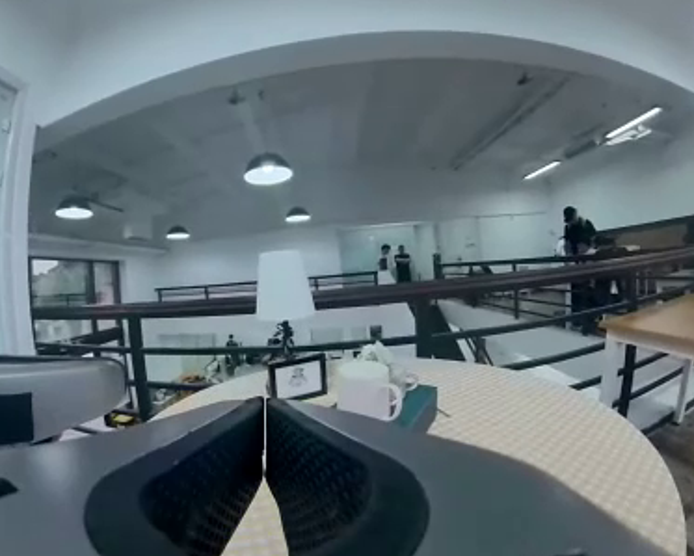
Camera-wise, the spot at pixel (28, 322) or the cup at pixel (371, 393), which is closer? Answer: The nearer one is the cup at pixel (371, 393).
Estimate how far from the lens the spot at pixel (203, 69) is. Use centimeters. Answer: Roughly 104.2 cm from the viewpoint.
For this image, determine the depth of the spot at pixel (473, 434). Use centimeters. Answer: Close to 49.4 cm.
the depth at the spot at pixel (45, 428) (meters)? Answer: 0.057 m from the camera.
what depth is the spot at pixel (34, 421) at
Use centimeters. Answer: Around 5.4 cm.
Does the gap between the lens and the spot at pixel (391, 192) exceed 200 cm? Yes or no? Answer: yes
